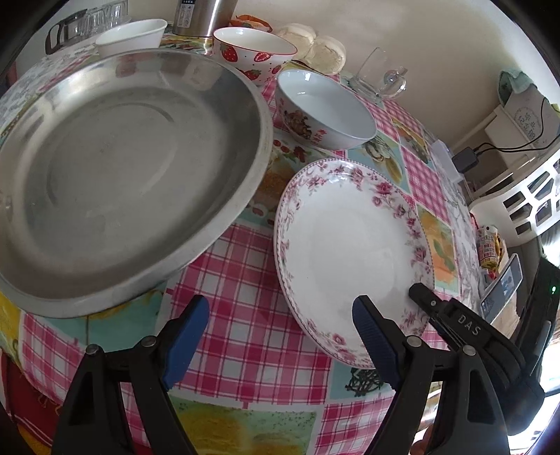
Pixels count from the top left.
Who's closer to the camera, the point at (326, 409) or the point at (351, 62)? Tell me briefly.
It's the point at (326, 409).
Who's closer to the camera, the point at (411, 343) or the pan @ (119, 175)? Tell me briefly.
It's the point at (411, 343).
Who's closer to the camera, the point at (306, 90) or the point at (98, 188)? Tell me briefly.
It's the point at (98, 188).
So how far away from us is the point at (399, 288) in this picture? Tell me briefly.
Around 18.7 centimetres.
